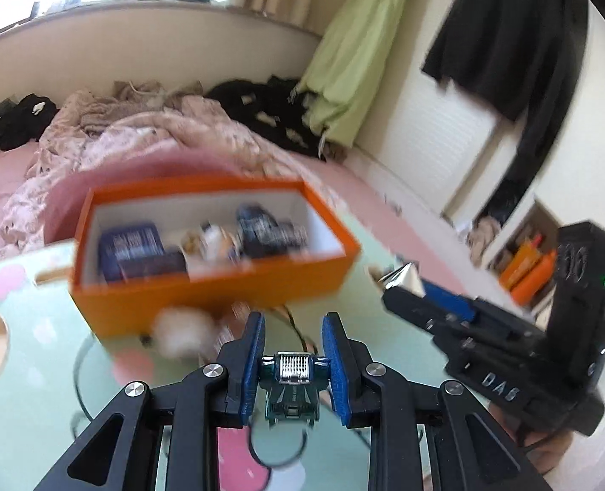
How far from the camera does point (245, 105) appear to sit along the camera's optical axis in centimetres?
120.7

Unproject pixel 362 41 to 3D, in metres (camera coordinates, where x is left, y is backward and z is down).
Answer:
(-0.315, -1.013, -1.049)

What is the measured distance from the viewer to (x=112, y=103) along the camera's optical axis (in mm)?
754

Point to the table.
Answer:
(16, 395)

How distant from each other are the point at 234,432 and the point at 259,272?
13.0 cm

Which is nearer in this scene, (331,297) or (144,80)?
(331,297)

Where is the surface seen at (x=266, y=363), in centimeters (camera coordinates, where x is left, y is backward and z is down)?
(1.4, -9.4, 4.6)

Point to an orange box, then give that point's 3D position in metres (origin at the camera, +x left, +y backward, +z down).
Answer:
(216, 287), at (0.062, -0.180, 0.030)

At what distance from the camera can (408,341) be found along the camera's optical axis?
0.285m

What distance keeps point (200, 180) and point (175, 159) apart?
11.9 cm

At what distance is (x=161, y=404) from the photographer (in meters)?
0.060

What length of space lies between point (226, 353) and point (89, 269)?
0.178 meters

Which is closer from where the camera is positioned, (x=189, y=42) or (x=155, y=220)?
(x=155, y=220)

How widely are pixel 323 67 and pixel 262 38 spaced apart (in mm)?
379

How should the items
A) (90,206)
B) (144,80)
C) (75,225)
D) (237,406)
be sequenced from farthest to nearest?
(144,80) > (75,225) > (90,206) > (237,406)

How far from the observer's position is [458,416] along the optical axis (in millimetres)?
51

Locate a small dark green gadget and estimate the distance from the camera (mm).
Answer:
(292, 389), 90 mm

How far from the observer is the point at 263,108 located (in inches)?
51.37

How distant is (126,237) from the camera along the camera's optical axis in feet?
0.742

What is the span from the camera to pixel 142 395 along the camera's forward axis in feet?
0.187
